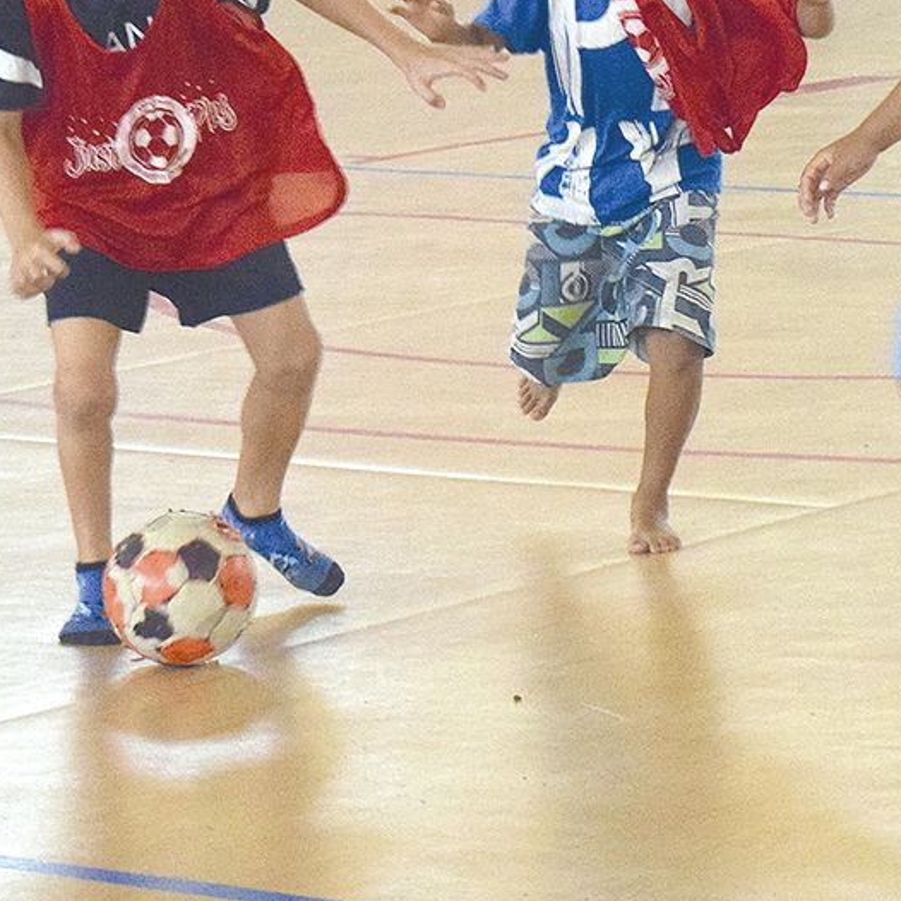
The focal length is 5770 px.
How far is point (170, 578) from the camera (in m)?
8.634
